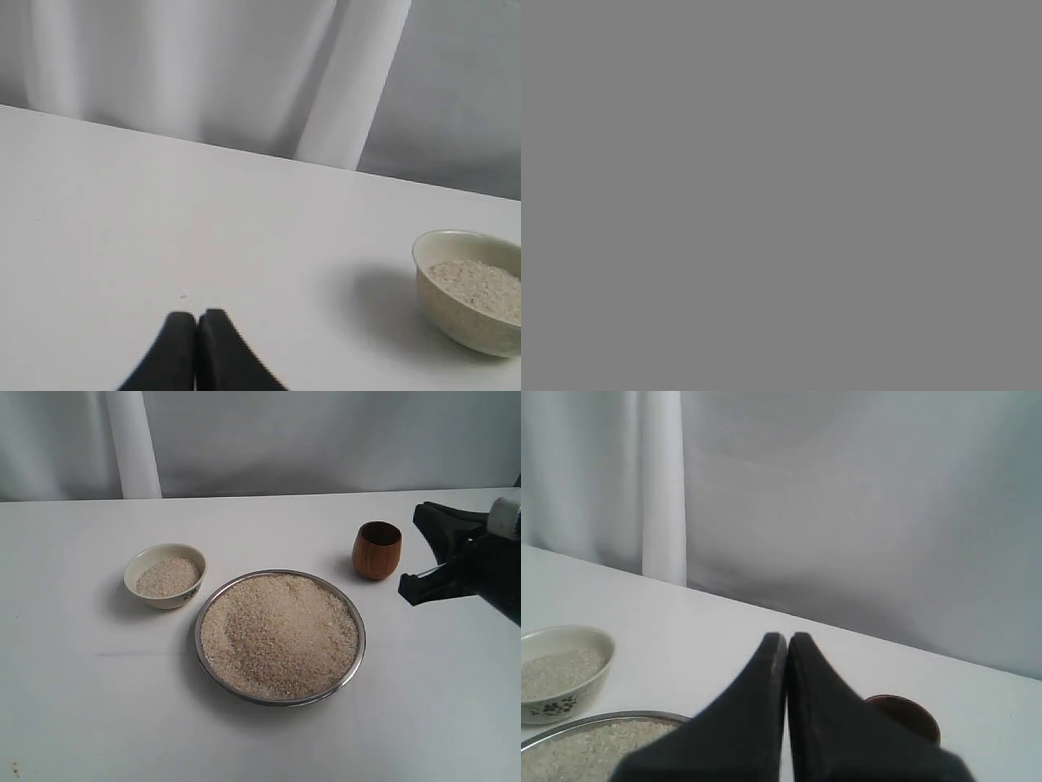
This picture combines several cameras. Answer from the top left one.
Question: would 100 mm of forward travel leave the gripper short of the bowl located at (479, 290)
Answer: yes

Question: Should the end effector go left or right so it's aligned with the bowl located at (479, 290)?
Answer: right

